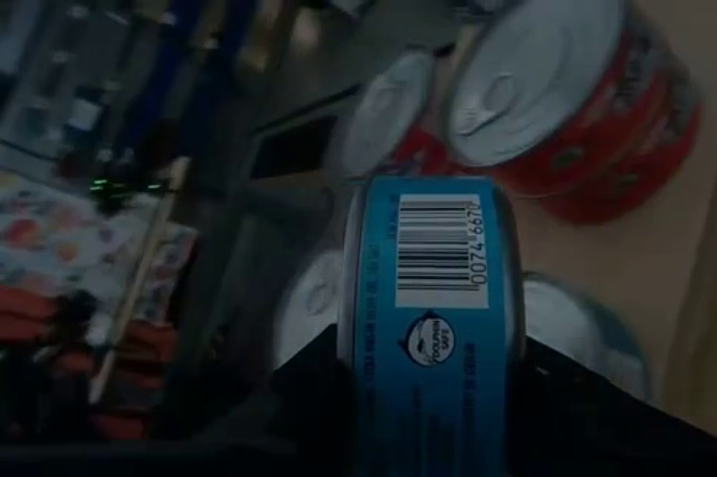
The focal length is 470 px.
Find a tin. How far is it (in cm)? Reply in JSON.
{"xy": [432, 305], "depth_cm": 8.5}
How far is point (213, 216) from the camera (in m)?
2.395
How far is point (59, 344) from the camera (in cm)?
221.2
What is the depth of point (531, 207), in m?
0.236
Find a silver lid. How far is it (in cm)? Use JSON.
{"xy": [391, 107], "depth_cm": 24.5}
